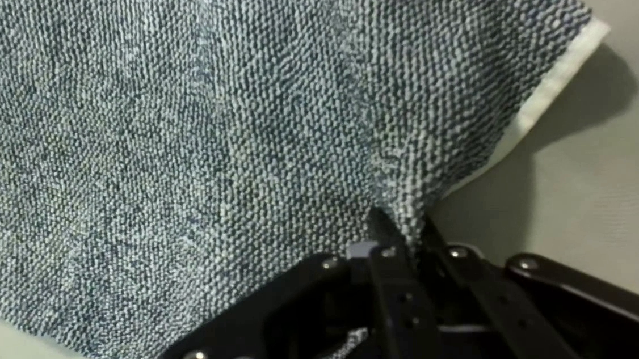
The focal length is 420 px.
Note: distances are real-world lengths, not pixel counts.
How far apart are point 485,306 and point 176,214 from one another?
15.8 centimetres

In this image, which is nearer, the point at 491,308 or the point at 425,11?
the point at 491,308

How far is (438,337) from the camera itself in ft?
0.275

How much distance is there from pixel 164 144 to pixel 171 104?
0.021 m

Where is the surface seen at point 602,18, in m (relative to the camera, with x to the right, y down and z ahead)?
(0.115, -0.066, 0.169)

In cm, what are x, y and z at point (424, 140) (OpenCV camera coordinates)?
(4.1, -1.5, 16.1)

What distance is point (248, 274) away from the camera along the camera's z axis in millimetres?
191

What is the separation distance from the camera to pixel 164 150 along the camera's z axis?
0.212 metres

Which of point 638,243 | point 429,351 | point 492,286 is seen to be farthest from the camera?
point 638,243

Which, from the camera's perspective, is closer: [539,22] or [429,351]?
[429,351]

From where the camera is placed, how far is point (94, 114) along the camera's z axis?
0.225m

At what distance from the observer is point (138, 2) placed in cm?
22.5

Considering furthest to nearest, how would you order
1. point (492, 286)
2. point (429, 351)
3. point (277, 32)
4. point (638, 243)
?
point (277, 32) > point (638, 243) > point (492, 286) > point (429, 351)

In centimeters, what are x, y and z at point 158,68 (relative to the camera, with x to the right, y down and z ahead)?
(-8.3, -5.7, 21.8)

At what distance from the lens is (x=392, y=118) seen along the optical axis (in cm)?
16.7

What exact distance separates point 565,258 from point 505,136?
5.5cm

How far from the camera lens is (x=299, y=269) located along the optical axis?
11.7 cm

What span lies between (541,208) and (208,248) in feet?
0.486

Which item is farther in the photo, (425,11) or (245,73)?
(245,73)

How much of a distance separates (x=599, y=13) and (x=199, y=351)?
0.631 feet

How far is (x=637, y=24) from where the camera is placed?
0.541 ft

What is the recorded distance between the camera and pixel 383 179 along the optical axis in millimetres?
168

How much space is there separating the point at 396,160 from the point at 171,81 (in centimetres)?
12.4
